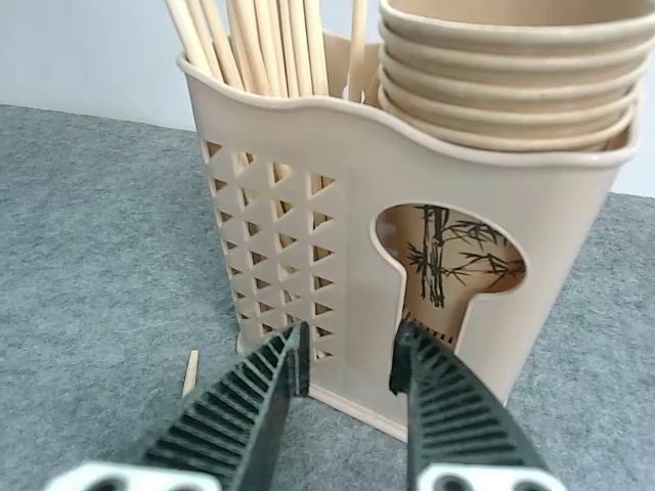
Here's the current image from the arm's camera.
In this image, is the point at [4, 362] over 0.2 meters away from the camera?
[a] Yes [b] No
[a]
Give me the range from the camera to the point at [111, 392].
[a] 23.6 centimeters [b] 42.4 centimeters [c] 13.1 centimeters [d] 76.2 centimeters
[a]
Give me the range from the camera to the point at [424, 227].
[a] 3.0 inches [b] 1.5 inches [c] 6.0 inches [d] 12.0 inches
[c]
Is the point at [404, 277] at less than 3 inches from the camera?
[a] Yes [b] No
[b]
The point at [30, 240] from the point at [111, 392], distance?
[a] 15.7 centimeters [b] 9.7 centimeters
[a]
